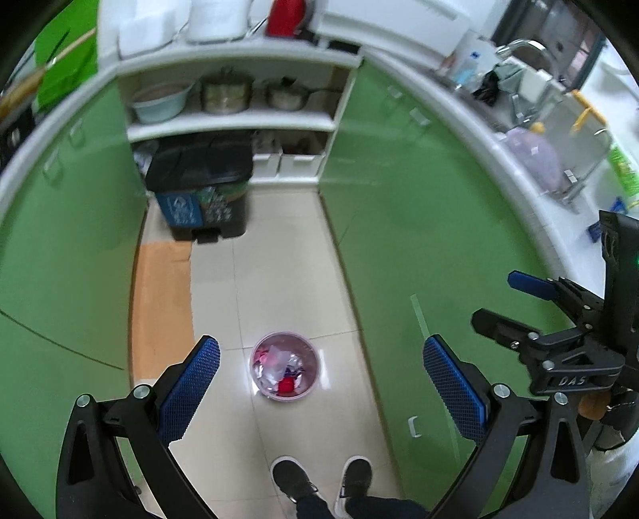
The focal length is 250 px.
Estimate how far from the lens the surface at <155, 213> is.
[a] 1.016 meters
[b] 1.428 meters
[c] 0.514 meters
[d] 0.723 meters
a
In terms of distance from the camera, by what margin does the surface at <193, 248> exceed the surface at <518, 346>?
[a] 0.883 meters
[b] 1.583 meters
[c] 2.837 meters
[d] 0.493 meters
a
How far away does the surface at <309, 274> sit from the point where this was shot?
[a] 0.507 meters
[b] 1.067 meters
b
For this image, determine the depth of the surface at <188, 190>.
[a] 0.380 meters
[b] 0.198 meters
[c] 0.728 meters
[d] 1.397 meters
c
